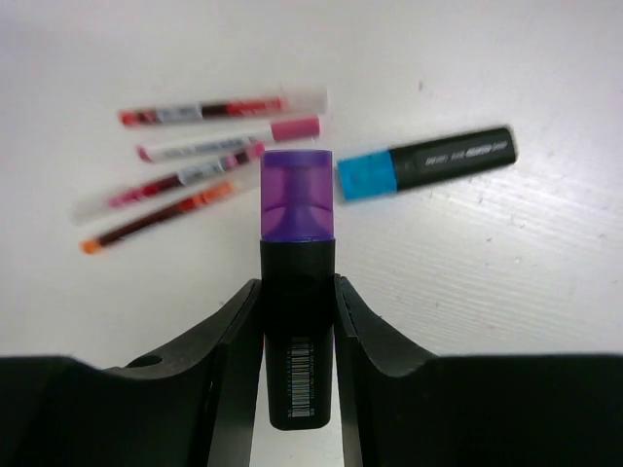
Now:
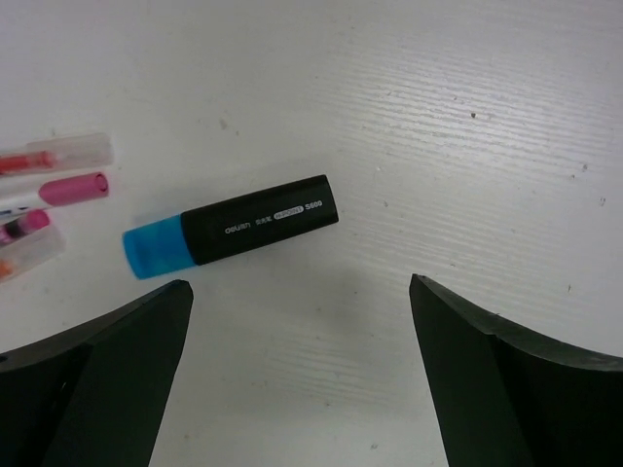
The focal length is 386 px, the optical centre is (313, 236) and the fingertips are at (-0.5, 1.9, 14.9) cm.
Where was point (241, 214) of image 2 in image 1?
[440, 150]
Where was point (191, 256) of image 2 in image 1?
[395, 180]
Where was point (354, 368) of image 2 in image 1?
[516, 291]
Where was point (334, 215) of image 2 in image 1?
[514, 155]
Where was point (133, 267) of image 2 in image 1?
[345, 189]
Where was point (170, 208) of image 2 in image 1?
[372, 146]
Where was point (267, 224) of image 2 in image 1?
[460, 159]
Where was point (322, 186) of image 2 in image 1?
[505, 132]
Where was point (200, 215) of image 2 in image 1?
[405, 149]
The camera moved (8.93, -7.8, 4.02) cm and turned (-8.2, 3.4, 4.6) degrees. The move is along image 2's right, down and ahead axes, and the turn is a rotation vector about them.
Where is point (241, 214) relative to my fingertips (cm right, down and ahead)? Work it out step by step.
In image 1: (440, 150)
Lens distortion: small
With the camera's turn undone = (440, 150) rotated by (8.2, -3.4, -4.6) degrees = (410, 82)
Disparity in x = 410 - 241 = 169 px
Pixels from centre = 410 - 313 = 97 px
Depth = (focal length × move right - pixels from centre × move ahead) / disparity = (386 × 8.93 - 97 × 4.02) / 169 = (3446.98 - 389.94) / 169 = 3057.04 / 169 = 18.1 cm
Right of the camera = (x - centre x) × depth / focal length = (241 - 313) × 18.1 / 386 = -3.4 cm
Down from the camera = (y - centre y) × depth / focal length = (214 - 236) × 18.1 / 386 = -1.0 cm
Offset = (right, down, depth) - fingertips = (-3.4, -1.0, 18.1) - (-0.5, 1.9, 14.9) = (-2.9, -2.9, 3.2) cm
Would the fingertips close on that exact spot? no
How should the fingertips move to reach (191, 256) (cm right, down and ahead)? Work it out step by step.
In image 1: (395, 180)
Lens distortion: small
With the camera's turn undone = (395, 180) rotated by (8.2, -3.4, -4.6) degrees = (367, 117)
Disparity in x = 367 - 191 = 176 px
Pixels from centre = 367 - 313 = 54 px
Depth = (focal length × move right - pixels from centre × move ahead) / disparity = (386 × 8.93 - 54 × 4.02) / 176 = (3446.98 - 217.08) / 176 = 3229.9 / 176 = 18.4 cm
Right of the camera = (x - centre x) × depth / focal length = (191 - 313) × 18.4 / 386 = -5.8 cm
Down from the camera = (y - centre y) × depth / focal length = (256 - 236) × 18.4 / 386 = 1.0 cm
Offset = (right, down, depth) - fingertips = (-5.8, 1.0, 18.4) - (-0.5, 1.9, 14.9) = (-5.3, -0.9, 3.5) cm
Would the fingertips close on that exact spot? no
